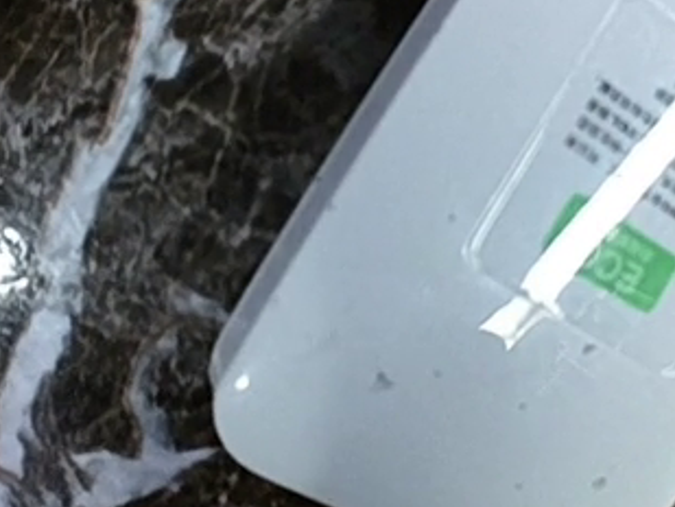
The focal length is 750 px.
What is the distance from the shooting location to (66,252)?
0.270 ft

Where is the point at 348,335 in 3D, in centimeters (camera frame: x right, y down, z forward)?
(0.1, 0.8, 6.9)

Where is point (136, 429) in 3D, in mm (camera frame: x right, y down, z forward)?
(-25, 22, 89)

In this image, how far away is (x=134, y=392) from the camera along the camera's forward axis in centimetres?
8.7

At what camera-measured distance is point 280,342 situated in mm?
69

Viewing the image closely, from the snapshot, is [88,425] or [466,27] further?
[88,425]

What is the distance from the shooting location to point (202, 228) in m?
0.08

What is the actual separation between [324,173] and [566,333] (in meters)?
0.03

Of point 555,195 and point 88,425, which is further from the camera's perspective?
point 88,425

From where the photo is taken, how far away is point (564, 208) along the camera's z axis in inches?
2.67

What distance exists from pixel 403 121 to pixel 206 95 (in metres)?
0.03

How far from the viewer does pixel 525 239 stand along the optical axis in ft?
0.22

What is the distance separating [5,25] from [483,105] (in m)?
0.05

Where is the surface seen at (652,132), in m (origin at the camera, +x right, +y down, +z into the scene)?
(0.030, -0.011, 0.067)

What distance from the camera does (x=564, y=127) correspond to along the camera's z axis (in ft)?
0.22

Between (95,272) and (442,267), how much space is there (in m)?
0.04

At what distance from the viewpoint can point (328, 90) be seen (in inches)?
3.18

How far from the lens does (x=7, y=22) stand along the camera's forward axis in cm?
7.5

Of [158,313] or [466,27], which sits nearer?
[466,27]

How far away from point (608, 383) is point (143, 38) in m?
0.06
